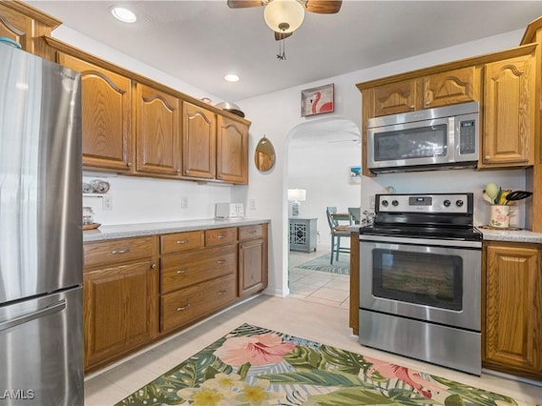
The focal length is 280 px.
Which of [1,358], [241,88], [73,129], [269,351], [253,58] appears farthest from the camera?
[241,88]

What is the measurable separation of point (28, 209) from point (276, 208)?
2.53 meters

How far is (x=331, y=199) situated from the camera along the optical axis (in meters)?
6.75

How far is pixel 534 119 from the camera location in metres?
1.96

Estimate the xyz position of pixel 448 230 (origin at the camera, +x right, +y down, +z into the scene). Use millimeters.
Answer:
(1299, 200, 2027)

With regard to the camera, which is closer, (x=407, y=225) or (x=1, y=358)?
(x=1, y=358)

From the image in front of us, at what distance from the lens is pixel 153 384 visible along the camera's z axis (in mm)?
1749

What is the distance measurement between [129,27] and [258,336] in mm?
2723

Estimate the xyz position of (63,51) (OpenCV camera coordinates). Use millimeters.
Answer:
(-1378, -1004, 1863)

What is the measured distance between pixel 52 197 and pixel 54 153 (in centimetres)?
20

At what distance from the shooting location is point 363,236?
7.36 ft

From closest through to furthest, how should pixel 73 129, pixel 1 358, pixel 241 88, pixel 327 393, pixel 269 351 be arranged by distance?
pixel 1 358 < pixel 73 129 < pixel 327 393 < pixel 269 351 < pixel 241 88

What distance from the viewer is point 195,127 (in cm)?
284

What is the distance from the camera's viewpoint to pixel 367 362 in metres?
2.00

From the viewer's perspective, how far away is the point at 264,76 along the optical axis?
3.04 metres

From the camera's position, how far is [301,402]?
160 centimetres

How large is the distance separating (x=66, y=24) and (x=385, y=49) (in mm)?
2638

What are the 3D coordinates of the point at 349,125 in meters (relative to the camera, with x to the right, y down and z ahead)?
(1.39, -1.37, 4.89)

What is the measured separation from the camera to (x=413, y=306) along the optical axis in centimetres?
203

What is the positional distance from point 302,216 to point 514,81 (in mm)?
5331

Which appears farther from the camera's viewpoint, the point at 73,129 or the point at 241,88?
the point at 241,88

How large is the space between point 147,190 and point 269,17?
1933 millimetres

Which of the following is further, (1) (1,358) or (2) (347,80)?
(2) (347,80)
